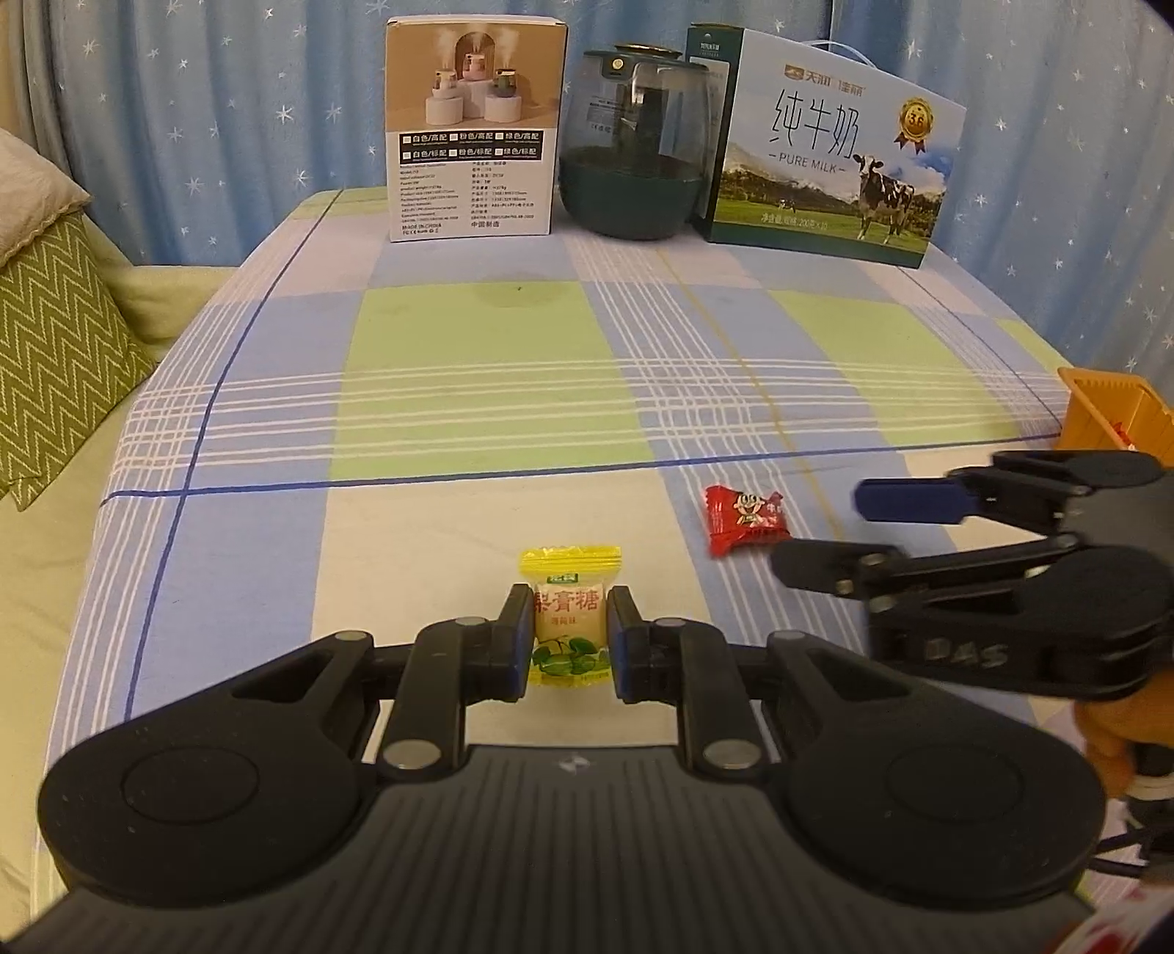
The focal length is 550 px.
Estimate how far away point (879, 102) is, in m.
0.363
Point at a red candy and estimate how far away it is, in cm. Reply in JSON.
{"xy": [739, 518], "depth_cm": 21.5}
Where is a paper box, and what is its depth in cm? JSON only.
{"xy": [475, 87], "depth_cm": 32.8}
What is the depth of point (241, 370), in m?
0.273
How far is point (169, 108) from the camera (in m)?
0.609
